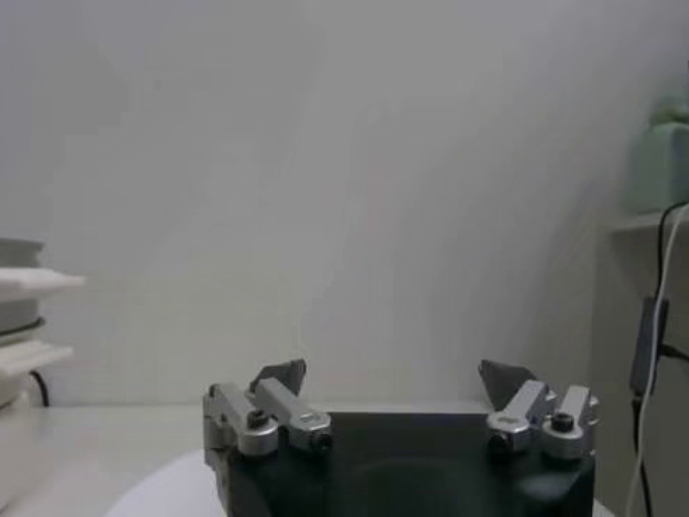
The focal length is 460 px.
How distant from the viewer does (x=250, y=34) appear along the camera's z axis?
0.70 meters

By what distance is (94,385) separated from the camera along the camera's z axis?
68.6 centimetres

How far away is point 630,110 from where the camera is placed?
72.9 cm

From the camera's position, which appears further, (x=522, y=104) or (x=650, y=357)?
(x=522, y=104)

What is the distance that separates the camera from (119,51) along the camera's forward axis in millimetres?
688

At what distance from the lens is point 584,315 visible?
0.73 metres

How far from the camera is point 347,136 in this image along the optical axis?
2.310 feet

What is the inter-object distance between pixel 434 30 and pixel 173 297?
57.0 cm

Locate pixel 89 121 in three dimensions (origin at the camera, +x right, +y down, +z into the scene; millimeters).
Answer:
(-368, -198, 685)

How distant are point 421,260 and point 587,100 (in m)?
0.38

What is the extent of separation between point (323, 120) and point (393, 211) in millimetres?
175

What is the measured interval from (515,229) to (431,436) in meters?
0.62

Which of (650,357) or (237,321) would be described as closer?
(650,357)

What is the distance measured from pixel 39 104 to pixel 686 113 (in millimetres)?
947

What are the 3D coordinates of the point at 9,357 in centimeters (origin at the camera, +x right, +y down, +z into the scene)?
(-25.4, 7.5, 36.2)

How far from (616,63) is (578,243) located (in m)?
0.30

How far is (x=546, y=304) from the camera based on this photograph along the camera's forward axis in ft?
2.37

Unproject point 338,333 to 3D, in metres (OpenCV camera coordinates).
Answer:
(-0.007, 0.115, 0.705)

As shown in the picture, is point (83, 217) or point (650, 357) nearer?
point (650, 357)

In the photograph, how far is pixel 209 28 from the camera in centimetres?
69.5

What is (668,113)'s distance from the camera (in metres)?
0.66
